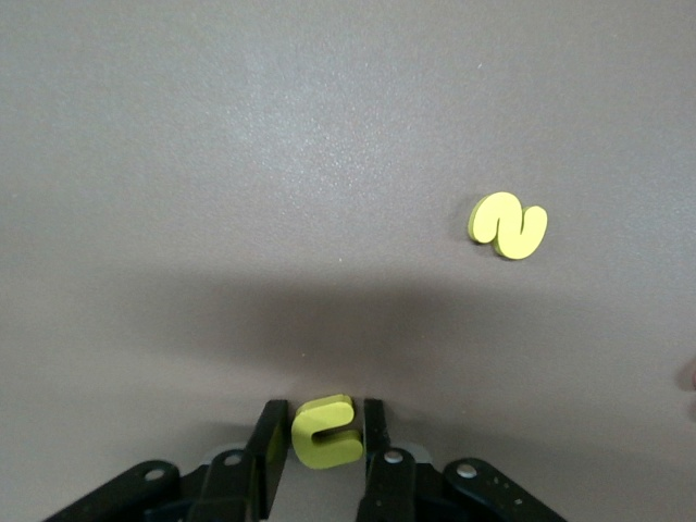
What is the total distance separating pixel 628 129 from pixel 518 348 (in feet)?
0.28

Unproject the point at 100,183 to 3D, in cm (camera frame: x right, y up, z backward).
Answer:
(-8.7, 2.9, -14.5)

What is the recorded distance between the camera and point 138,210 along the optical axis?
0.478 ft

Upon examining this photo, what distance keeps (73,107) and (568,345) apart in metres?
0.19

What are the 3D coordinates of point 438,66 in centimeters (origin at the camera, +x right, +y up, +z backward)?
(3.0, 6.8, -14.4)

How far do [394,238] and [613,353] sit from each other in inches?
3.68

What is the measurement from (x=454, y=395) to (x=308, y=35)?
0.450ft

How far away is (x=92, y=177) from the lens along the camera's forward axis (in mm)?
144

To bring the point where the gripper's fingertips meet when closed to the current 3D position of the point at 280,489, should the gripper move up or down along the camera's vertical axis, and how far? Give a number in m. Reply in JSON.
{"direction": "down", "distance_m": 0.022}

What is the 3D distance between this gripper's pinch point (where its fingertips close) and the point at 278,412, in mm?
24

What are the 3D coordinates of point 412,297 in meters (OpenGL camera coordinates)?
(0.022, -0.011, -0.152)

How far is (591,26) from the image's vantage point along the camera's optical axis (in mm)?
144

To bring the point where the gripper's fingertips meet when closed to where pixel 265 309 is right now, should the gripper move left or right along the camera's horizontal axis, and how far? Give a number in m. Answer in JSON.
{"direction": "left", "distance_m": 0.020}

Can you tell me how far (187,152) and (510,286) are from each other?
0.405ft

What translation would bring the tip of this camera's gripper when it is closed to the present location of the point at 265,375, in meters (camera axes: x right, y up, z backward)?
(-0.021, 0.022, 0.011)

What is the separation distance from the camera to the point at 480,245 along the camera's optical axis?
15.0 centimetres

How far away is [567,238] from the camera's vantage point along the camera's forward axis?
151 millimetres

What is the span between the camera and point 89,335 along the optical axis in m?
0.15

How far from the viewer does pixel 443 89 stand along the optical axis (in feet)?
0.47

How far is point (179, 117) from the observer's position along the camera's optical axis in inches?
5.63

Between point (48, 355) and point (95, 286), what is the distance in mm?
31

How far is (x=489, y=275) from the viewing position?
5.97 inches
